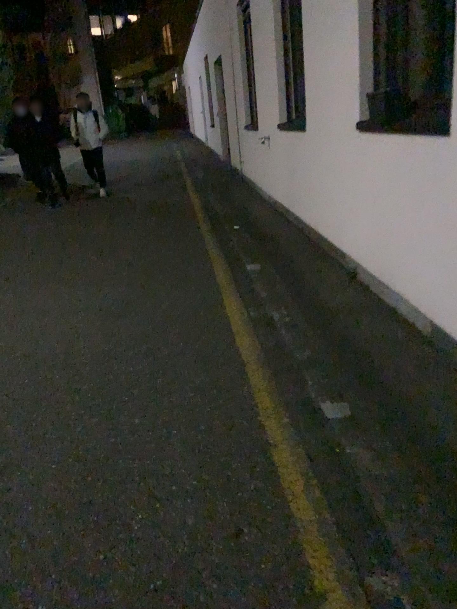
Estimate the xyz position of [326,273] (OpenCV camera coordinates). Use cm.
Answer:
(76, -19, 392)

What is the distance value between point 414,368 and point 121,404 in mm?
1449

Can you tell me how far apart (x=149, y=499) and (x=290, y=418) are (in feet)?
2.43

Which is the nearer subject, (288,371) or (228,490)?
(228,490)

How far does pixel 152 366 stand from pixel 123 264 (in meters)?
2.04

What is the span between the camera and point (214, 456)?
209 cm

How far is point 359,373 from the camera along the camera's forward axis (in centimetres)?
250

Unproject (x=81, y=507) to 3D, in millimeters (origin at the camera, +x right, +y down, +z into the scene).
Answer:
(-543, 775, 1875)

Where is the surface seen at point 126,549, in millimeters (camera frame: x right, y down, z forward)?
(-337, 838, 1682)

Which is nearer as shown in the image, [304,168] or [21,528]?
[21,528]

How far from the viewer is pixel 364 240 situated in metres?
3.60

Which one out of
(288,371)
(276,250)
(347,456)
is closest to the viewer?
(347,456)

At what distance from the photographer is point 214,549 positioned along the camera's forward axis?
165 centimetres

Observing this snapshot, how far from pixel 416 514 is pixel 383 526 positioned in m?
0.12

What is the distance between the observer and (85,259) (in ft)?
16.1

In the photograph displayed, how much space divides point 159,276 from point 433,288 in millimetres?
2360

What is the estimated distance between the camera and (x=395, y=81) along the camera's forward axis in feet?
10.5

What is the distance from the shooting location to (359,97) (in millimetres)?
3271

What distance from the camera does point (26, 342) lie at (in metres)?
3.28

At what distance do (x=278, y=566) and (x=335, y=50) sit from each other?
348 centimetres

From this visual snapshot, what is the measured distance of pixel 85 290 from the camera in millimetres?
4137

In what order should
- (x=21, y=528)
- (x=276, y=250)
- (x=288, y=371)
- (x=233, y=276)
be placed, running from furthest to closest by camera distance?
(x=276, y=250) > (x=233, y=276) > (x=288, y=371) > (x=21, y=528)

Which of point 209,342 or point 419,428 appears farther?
point 209,342
